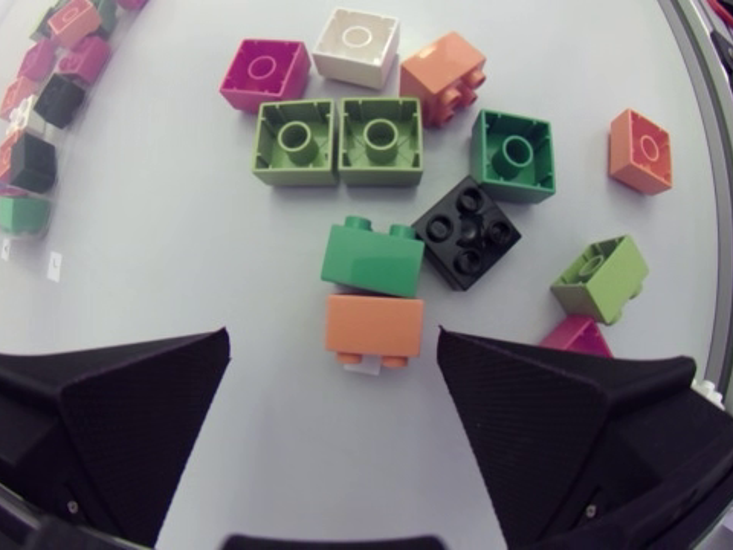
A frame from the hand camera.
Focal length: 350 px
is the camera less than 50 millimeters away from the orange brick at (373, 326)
no
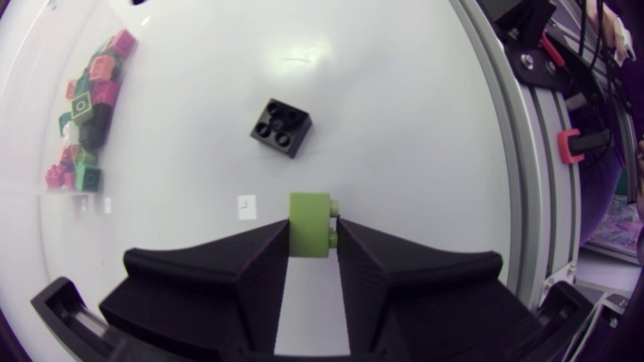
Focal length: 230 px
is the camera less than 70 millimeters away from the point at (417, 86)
no
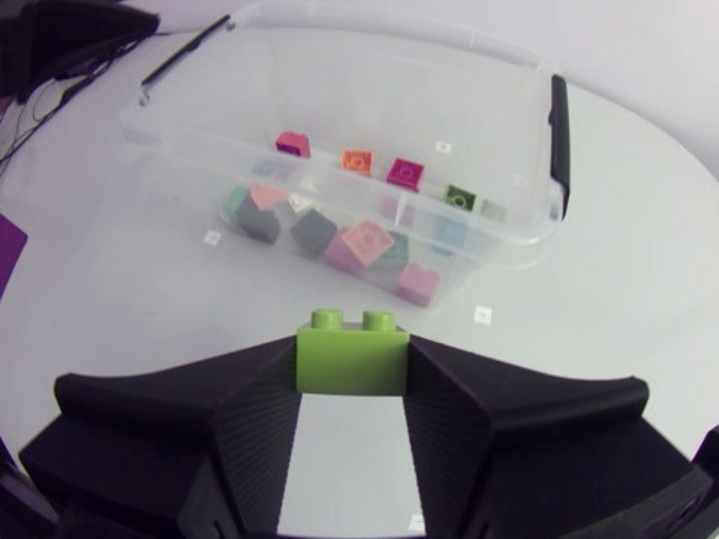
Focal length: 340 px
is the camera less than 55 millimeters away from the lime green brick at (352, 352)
no
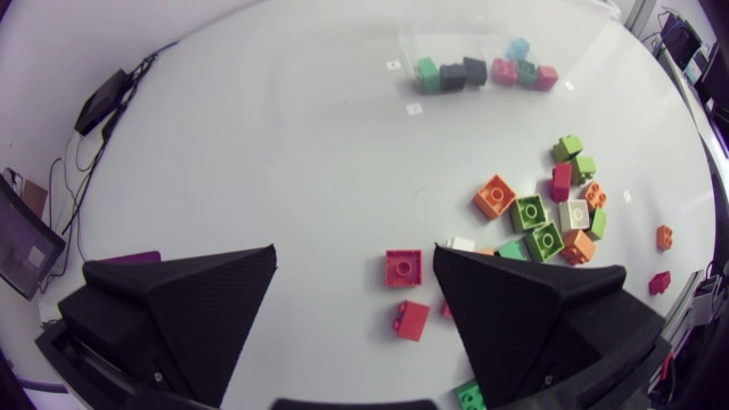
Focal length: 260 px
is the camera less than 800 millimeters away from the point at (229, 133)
yes
